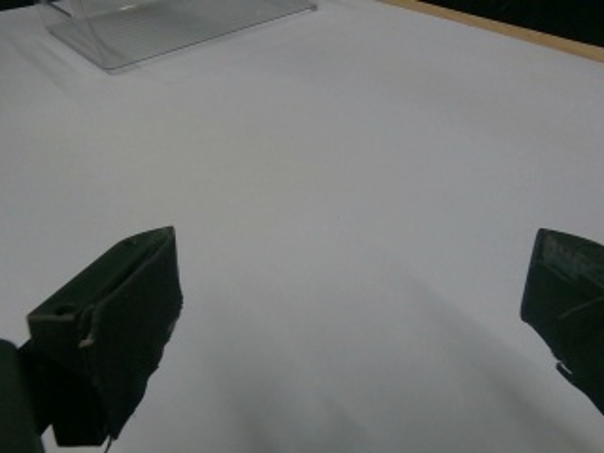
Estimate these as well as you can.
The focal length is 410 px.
From the camera, how far is the tray at pixel (165, 23)? No need to be exact. Tell me briefly. Answer: 44 centimetres, roughly.
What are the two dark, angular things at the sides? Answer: The gripper's fingers
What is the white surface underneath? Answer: The white surface is under a clear plastic container and below the gripper's open jaws.
What is the distance between the camera and the spot at pixel (261, 140)? No need to be exact. Answer in a sentence. Answer: It's about 27 centimetres away.
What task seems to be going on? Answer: The open gripper is hovering over a mostly empty white table, but no specific task is clear.
